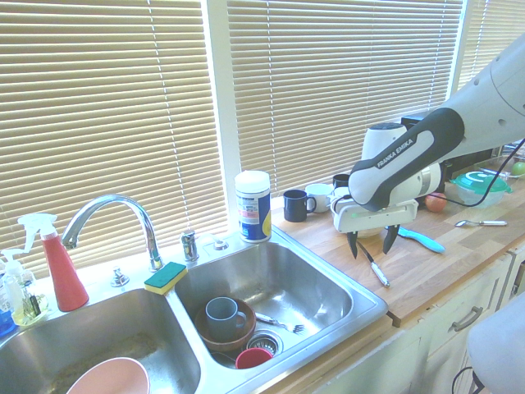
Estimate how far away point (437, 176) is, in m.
0.60
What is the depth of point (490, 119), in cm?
41.3
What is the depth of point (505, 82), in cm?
39.1
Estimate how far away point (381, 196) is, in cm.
56.7
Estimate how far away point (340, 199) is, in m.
0.75
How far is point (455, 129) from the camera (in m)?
0.43
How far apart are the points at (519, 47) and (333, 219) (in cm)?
48.3
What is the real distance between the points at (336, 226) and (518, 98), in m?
0.44
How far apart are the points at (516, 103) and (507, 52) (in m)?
0.06
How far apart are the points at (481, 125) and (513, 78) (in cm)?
6.2
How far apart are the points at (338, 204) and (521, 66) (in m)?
0.43
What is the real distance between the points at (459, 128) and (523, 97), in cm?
7.2
